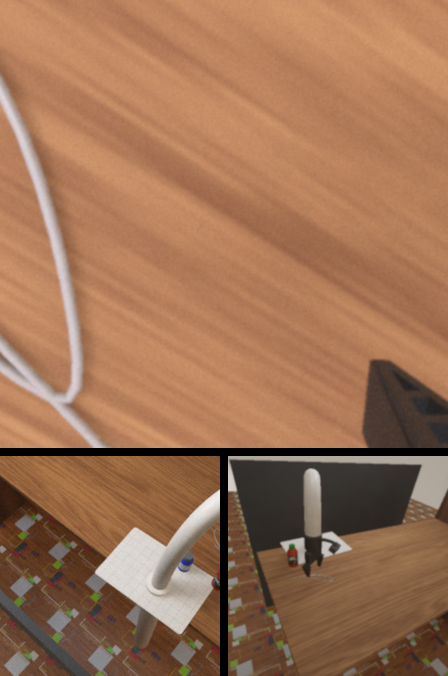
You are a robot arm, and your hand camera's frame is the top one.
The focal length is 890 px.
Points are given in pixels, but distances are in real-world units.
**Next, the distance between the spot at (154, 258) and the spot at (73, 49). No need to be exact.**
About 6 centimeters.

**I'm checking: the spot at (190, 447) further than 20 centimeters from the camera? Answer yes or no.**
Yes.

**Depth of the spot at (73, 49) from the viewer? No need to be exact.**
About 21 centimeters.

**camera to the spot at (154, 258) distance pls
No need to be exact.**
About 23 centimeters.

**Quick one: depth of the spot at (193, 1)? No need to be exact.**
About 21 centimeters.

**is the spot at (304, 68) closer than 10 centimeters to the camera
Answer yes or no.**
No.

